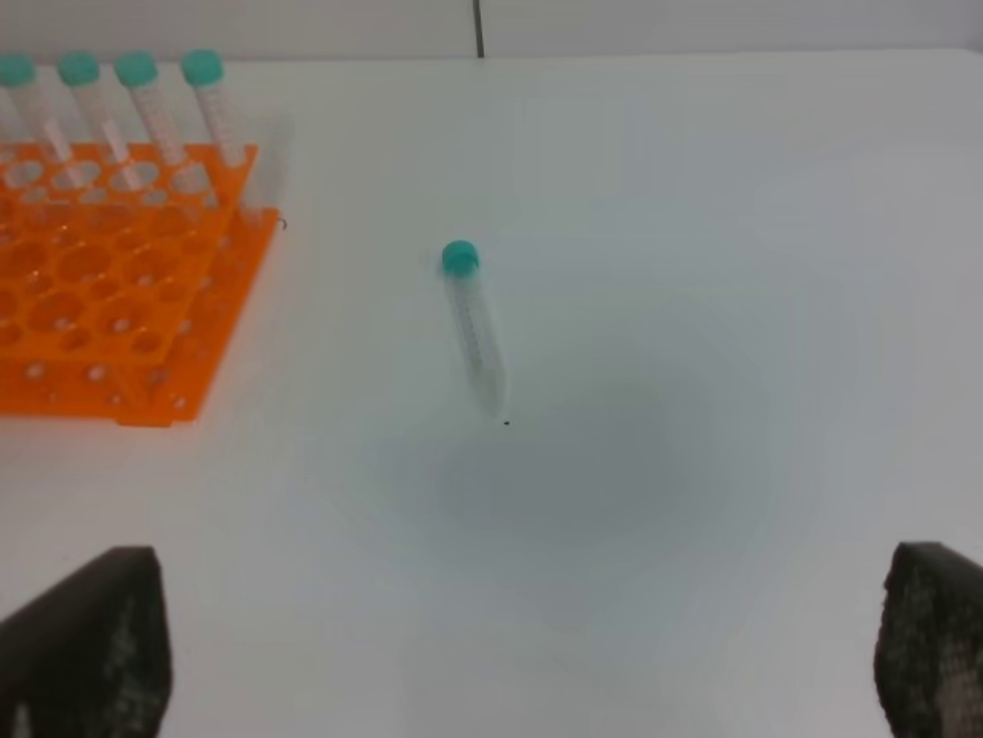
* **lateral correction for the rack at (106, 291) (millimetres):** left: 208
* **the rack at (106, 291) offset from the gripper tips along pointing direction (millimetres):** 383
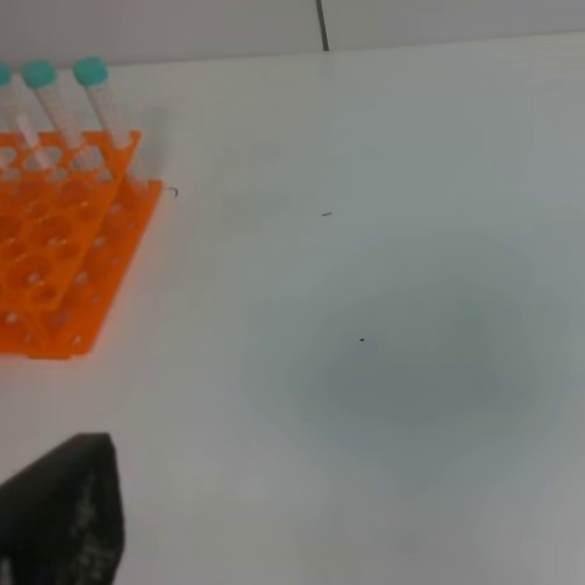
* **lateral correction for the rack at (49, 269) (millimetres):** left: 216
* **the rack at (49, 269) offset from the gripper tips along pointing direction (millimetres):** 356
